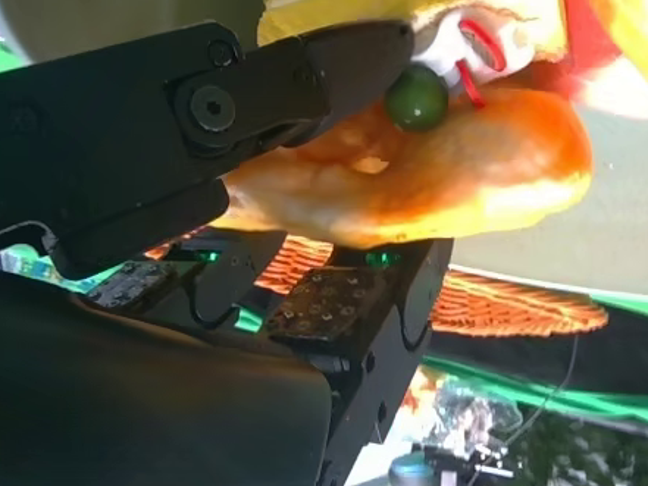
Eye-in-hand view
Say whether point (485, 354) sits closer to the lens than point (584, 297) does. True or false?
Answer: false
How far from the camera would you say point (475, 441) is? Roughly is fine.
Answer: 96 cm
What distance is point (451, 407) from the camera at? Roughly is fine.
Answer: 94 cm
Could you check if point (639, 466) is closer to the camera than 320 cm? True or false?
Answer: false
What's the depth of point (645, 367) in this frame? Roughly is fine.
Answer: 93 cm
